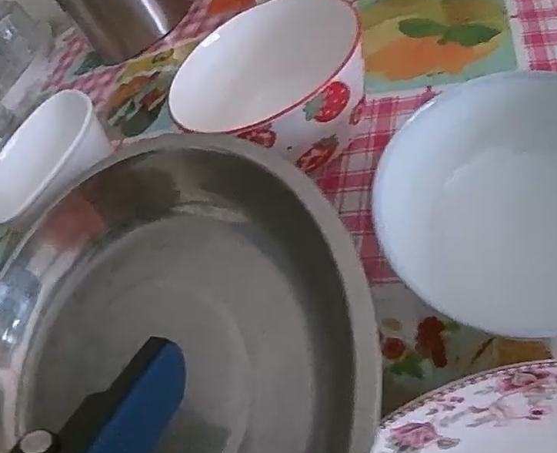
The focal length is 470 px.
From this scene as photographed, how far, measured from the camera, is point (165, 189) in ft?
0.76

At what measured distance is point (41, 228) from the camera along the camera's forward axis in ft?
0.81

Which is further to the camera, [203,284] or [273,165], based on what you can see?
[203,284]

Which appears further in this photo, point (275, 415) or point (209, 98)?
point (209, 98)

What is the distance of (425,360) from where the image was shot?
18.2 cm

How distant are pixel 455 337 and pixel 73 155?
24.1cm

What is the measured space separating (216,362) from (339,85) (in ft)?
0.44

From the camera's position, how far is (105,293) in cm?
23.7

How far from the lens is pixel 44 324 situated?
9.51 inches

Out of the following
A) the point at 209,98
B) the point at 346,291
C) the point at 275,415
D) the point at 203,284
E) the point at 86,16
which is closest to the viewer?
the point at 346,291

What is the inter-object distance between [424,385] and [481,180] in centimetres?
8.8

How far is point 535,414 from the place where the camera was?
0.460 feet

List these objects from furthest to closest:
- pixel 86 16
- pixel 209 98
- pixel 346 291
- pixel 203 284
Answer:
pixel 86 16, pixel 209 98, pixel 203 284, pixel 346 291

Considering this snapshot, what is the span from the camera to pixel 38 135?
0.35 metres

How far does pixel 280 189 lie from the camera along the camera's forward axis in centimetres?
18.2

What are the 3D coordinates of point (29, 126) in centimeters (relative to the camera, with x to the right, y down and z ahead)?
(-20.6, -7.5, 34.0)

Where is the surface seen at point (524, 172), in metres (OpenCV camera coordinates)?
(0.101, -0.022, 0.175)

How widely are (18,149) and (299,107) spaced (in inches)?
10.25

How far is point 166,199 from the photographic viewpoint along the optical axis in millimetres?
236

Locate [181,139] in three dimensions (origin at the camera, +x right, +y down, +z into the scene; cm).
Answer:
(-4.8, -4.1, 22.1)

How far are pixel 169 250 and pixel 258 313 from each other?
0.210 feet

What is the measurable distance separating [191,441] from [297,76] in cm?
21.0

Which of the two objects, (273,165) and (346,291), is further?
(273,165)
